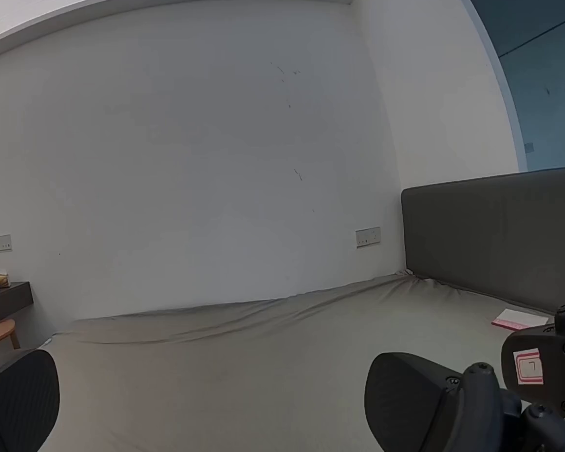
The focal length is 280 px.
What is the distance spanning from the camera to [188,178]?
134.1 cm

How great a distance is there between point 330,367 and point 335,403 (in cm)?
17.7

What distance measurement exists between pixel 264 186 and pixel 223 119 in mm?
421

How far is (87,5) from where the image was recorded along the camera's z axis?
99.8 centimetres

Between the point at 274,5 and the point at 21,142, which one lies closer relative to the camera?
the point at 21,142

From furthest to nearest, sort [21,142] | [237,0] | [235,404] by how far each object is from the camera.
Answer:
1. [237,0]
2. [21,142]
3. [235,404]

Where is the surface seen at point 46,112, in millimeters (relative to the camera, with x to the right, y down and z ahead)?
(-1328, -684, 1096)

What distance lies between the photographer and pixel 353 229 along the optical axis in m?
1.590

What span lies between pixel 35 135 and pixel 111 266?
36.59 inches

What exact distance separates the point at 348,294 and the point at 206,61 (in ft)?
4.879

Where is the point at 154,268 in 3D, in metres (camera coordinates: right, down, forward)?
(-0.650, 0.226, 1.306)

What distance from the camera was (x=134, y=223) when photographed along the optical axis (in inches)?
50.06

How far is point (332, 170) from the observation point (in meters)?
1.546

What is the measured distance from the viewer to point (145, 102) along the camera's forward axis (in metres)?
1.266

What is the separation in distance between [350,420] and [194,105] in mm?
1492

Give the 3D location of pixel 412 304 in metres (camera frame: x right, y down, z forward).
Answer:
(0.605, 0.347, 1.164)

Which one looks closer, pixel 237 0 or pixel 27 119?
pixel 27 119

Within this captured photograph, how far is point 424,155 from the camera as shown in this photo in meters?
1.432

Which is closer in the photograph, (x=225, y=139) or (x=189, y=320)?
(x=189, y=320)

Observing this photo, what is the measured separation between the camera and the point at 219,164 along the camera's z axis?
1381 mm

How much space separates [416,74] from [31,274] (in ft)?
8.096

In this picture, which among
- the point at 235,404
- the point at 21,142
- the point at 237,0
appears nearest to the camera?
the point at 235,404

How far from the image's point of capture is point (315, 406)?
1.968 ft
